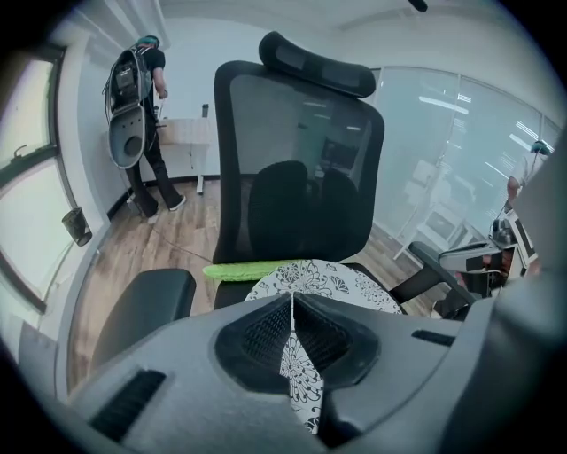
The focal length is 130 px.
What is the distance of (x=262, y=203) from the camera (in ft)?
0.93

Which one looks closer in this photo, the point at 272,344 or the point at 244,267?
the point at 272,344

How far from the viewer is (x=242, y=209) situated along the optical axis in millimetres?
270

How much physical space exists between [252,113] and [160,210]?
59.37 inches

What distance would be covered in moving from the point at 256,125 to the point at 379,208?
79.20 inches

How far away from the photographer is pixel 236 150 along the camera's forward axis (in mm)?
237

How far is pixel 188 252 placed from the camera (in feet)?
2.67

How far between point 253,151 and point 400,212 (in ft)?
6.43

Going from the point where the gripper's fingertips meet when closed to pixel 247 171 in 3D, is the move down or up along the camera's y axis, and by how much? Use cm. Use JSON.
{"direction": "up", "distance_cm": 16.5}

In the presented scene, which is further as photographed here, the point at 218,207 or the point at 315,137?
the point at 218,207

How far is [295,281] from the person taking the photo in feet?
1.08

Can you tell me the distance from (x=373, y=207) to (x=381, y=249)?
47.63 inches

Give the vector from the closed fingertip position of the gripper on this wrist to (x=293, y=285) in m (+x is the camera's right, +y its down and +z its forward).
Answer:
(0.012, 0.093, 0.210)

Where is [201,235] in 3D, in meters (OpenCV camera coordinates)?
(-0.672, 0.069, 0.966)

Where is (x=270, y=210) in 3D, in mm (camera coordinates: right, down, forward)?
(-34, -36, 294)

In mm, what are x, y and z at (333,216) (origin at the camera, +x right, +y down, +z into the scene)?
(131, -27, 355)

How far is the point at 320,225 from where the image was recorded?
0.35 metres

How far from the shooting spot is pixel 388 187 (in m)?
1.52

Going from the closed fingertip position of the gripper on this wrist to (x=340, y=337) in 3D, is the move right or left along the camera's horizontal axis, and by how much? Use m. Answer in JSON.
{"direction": "right", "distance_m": 0.021}

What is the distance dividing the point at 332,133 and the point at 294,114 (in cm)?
11.0

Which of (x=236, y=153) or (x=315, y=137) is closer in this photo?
(x=236, y=153)

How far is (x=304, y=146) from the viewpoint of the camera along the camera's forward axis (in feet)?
0.93

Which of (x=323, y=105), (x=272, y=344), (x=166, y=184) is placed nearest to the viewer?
(x=272, y=344)

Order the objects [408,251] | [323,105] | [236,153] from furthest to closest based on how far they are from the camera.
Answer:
[408,251] > [323,105] > [236,153]

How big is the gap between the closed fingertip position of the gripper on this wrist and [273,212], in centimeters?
20.9

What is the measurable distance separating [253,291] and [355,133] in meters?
0.49

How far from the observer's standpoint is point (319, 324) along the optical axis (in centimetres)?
7.4
